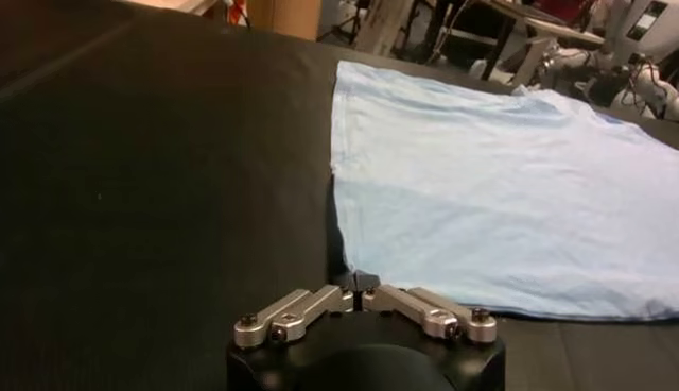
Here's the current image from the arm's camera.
Please report the distance between the lens and the point at [554, 152]. Use centimetres.
Answer:
roughly 45.7 centimeters
Along the viewing direction, how far away is the point at [462, 288] in centimetres?
Answer:
roughly 25.0 centimeters
the depth at the point at [479, 157] in centimetres?
Answer:
roughly 40.1 centimeters
Determine whether the point at [529, 23] or the point at [233, 241] is closer to the camera.
Answer:
the point at [233, 241]
Is the point at [658, 308] more distant from the camera than 54 centimeters? Write 1 for yes and 0 for no.
Answer:
0
distance from camera to the point at [136, 367] in centimetres?
Answer:
roughly 17.1 centimeters
